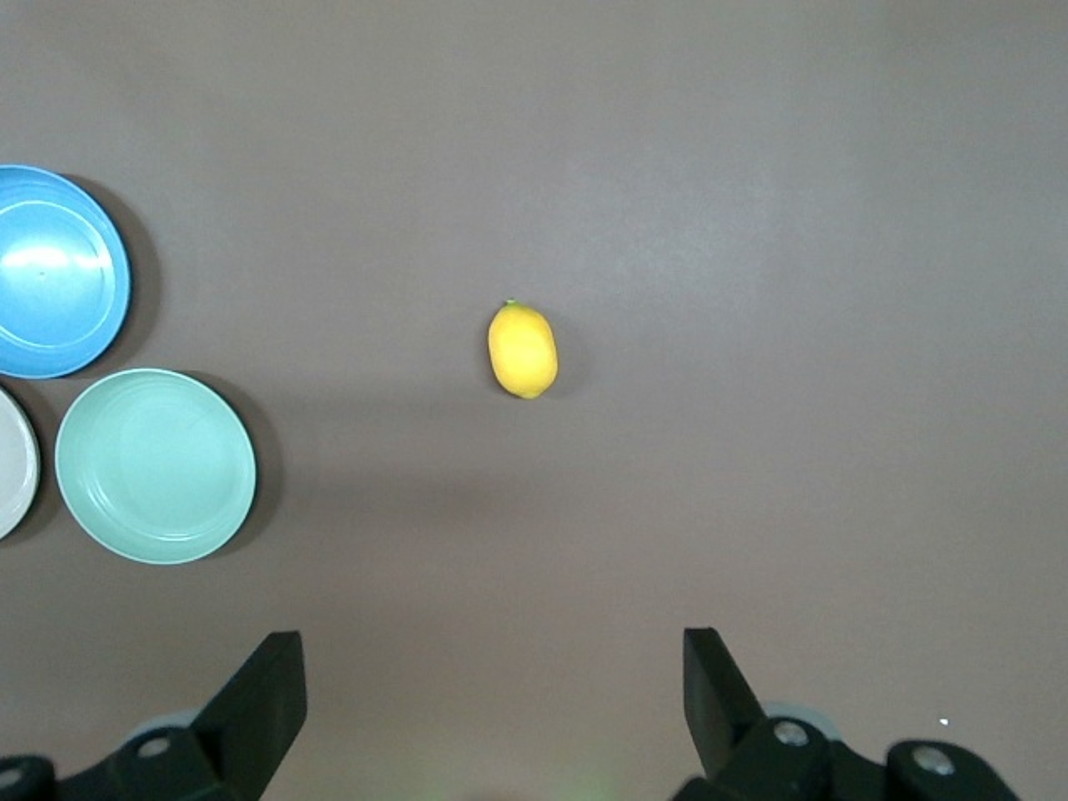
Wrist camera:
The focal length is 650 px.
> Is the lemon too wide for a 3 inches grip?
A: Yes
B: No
B: No
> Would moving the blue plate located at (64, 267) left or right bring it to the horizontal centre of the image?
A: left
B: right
B: right
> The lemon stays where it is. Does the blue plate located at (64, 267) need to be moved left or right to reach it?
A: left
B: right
B: right
